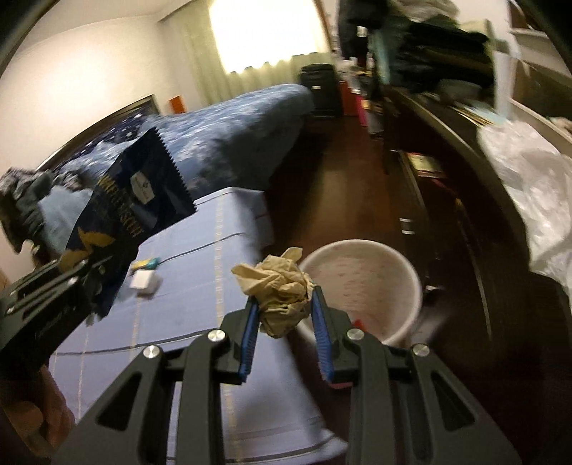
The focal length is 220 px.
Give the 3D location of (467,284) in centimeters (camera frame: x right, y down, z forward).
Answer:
(27.1, 7.0, 24.2)

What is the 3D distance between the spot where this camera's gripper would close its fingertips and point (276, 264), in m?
0.028

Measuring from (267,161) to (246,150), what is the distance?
11.04 inches

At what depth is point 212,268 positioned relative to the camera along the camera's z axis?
32.5 cm

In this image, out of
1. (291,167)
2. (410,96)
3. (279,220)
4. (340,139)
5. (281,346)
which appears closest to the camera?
(281,346)

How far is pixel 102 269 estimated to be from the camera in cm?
10.5

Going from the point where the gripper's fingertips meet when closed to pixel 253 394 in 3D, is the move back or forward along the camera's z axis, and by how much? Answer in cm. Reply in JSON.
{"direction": "forward", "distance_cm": 5.3}

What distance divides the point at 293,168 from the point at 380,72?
0.976m

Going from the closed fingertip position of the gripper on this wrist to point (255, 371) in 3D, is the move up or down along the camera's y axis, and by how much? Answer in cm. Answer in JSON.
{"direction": "down", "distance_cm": 10.6}

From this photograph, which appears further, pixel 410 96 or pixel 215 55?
pixel 215 55

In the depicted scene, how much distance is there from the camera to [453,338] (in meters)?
0.261

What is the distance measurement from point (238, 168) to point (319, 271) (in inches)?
21.91

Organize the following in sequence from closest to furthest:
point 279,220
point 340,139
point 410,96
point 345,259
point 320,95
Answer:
1. point 345,259
2. point 410,96
3. point 279,220
4. point 340,139
5. point 320,95

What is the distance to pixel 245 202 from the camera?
54.0 cm

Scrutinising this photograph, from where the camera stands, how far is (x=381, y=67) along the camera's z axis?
2.377 feet

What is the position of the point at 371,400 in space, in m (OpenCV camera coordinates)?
(0.023, 0.045, 0.045)

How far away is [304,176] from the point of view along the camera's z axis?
1503mm

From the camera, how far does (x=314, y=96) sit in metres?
2.249

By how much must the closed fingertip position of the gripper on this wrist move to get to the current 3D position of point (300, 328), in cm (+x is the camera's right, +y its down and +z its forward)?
(1.9, 10.0, 18.1)

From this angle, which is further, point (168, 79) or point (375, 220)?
point (168, 79)

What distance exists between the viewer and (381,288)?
446mm

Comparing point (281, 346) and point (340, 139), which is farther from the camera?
point (340, 139)

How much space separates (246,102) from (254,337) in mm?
1433

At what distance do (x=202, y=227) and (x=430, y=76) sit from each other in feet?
2.173

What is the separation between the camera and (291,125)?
1459 mm

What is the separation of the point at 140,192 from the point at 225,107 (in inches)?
67.35

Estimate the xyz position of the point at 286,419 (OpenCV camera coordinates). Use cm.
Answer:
(-0.1, 17.4, 15.8)
